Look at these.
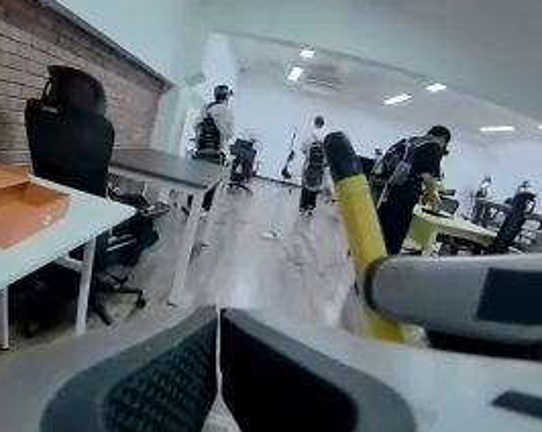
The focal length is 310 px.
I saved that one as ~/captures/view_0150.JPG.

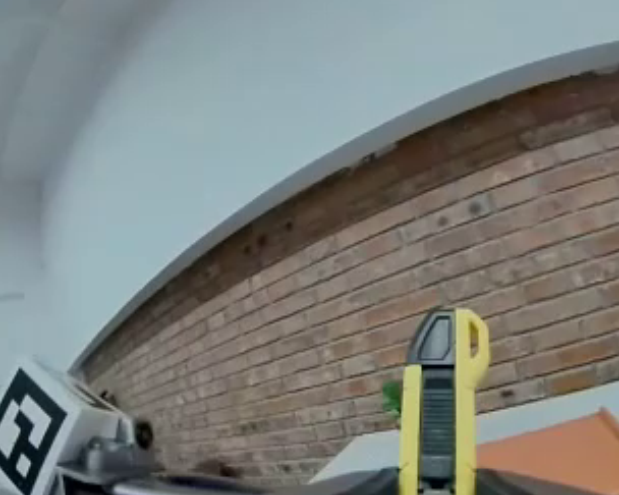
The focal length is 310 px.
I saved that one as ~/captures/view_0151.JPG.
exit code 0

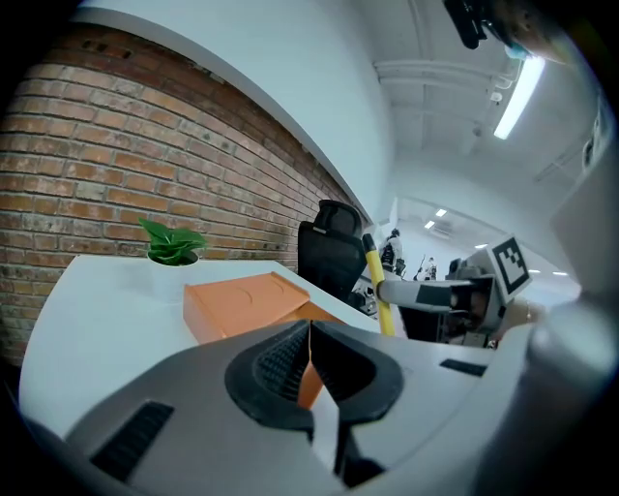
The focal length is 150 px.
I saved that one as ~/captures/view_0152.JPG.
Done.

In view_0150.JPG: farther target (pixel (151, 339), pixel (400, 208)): pixel (400, 208)
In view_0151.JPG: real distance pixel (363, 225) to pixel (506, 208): 0.381 m
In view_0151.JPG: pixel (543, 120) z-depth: 0.593 m
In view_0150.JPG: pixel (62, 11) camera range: 0.960 m
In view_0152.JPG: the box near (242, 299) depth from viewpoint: 0.256 m
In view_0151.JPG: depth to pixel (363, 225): 0.859 m
